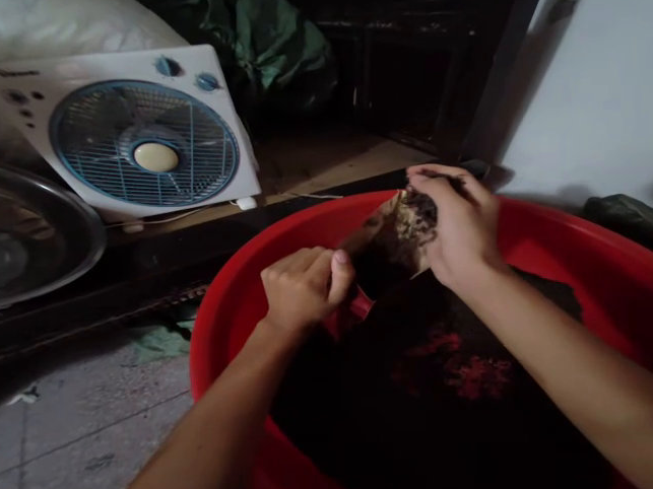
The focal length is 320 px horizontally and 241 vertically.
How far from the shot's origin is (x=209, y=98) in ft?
1.82

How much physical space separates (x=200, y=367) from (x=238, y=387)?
9.8 centimetres

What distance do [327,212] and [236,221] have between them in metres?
0.28

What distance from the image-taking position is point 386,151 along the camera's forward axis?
3.328 ft

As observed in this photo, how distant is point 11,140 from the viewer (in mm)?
620

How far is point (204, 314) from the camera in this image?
1.284 ft

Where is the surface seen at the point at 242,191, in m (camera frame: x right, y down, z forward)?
(-0.183, -0.152, 0.713)

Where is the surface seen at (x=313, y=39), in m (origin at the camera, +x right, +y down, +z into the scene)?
(-0.040, -0.859, 1.046)

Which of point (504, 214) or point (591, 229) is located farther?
point (504, 214)

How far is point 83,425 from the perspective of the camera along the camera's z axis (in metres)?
0.94

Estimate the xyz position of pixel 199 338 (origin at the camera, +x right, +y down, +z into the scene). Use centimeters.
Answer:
(-14.5, 14.2, 36.6)

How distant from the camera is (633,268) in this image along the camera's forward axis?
0.46 meters

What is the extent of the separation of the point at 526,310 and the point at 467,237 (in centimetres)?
8.0

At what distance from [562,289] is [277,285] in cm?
53.5

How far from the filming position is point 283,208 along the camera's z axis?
2.489ft

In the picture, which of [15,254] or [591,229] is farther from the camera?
[15,254]

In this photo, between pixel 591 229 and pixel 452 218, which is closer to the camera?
pixel 452 218

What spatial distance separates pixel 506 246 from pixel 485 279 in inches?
16.65

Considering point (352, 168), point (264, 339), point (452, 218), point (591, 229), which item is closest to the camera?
point (452, 218)

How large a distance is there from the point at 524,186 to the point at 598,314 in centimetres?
78.8

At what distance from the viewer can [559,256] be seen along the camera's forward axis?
53.2cm

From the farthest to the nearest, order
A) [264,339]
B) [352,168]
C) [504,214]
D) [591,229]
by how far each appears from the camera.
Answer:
[352,168]
[504,214]
[591,229]
[264,339]

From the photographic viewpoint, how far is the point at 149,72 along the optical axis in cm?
50.1
